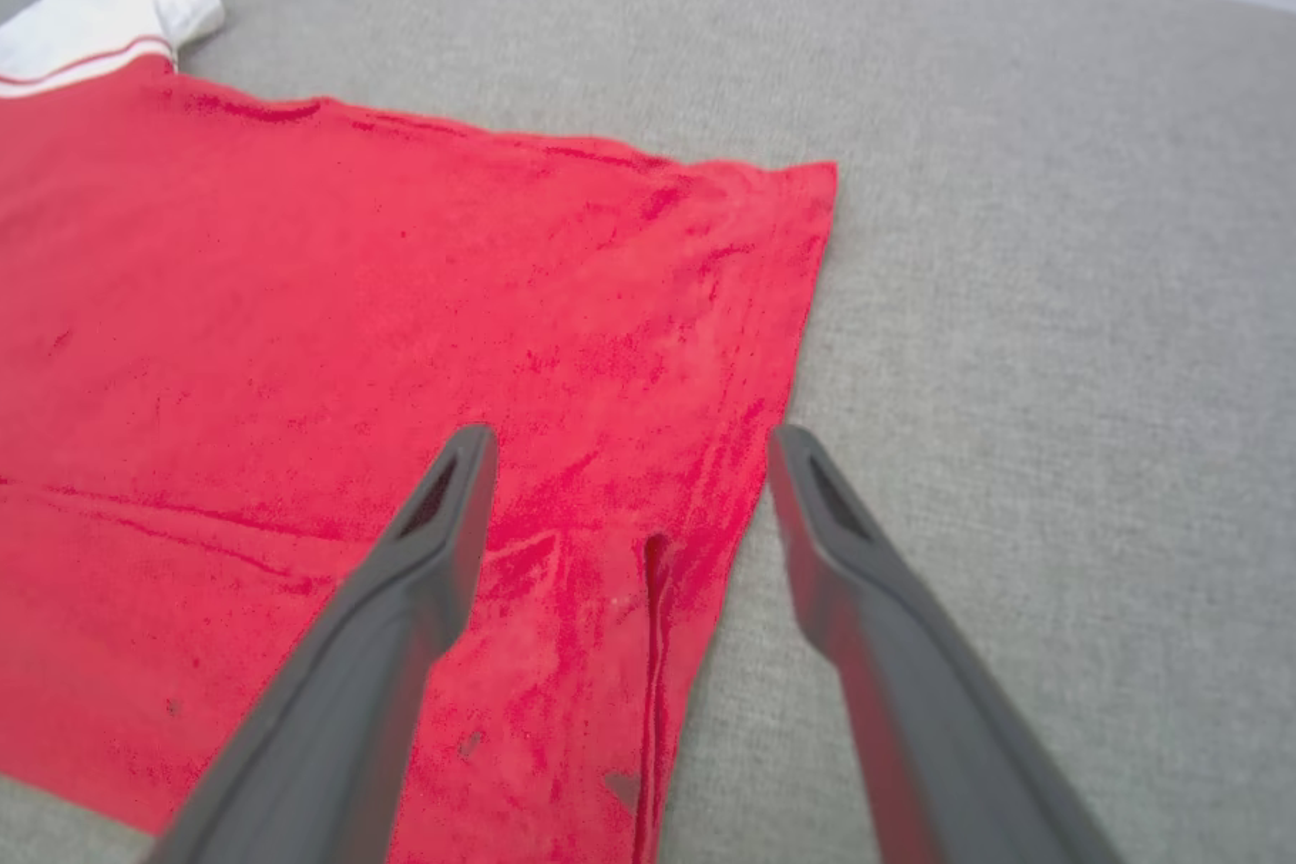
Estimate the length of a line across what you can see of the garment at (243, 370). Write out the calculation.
Actual span ≈ 24.9 cm
Edge pixels: (111, 817), (324, 99)
Span in the image = √((324 − 111)² + (817 − 99)²) = 749 px
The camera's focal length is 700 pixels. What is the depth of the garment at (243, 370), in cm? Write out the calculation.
Distance from the camera = focal length × actual span ÷ span in the image = 700 × 24.9 ÷ 749 = 23.3 cm
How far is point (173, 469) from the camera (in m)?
0.202
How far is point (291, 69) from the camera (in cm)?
29.7
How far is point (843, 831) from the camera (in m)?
0.152
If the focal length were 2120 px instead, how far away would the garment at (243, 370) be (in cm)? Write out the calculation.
Distance from the camera = focal length × actual span ÷ span in the image = 2120 × 24.9 ÷ 749 = 70.5 cm
